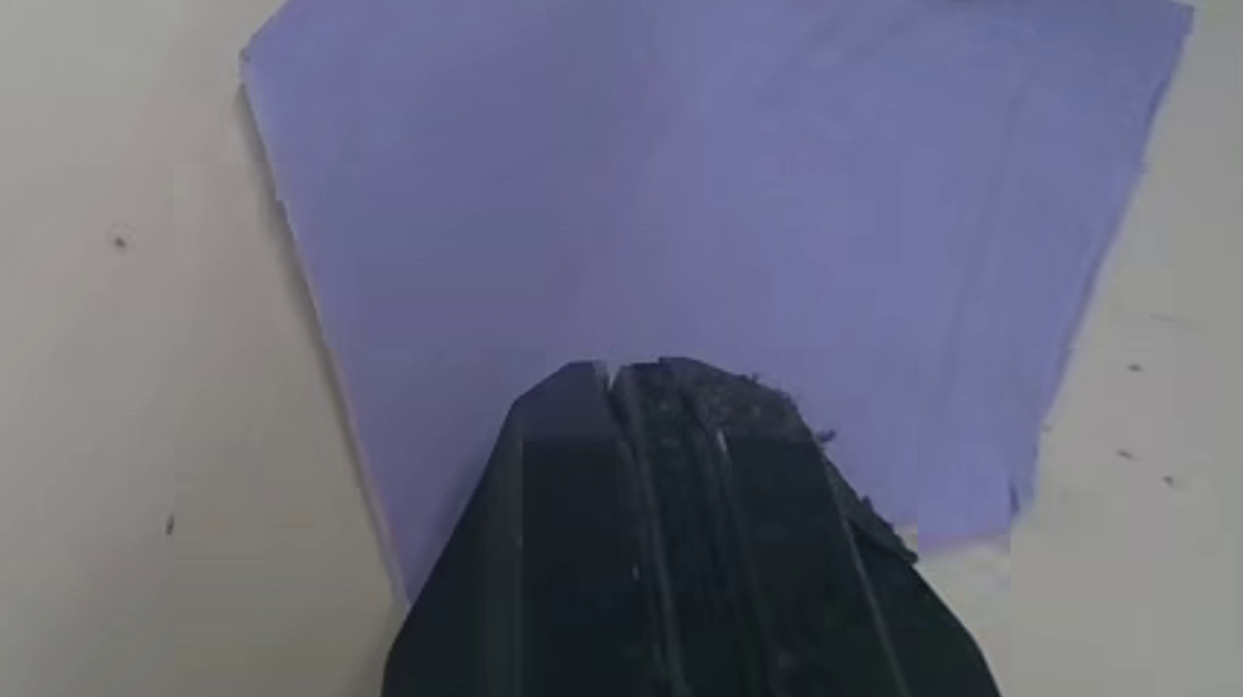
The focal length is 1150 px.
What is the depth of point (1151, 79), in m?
0.129
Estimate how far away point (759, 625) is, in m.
0.061
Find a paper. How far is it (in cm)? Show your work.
Pixel: (620, 91)
Edge pixels: (246, 71), (1067, 345)
Apparent size = √((1067 - 246)² + (345 - 71)²) = 866 px
Actual size ≈ 8.1 cm
Distance from the camera = focal length × actual size / apparent size = 1150 × 8.1 / 866 = 10.8 cm
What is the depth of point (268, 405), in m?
0.092
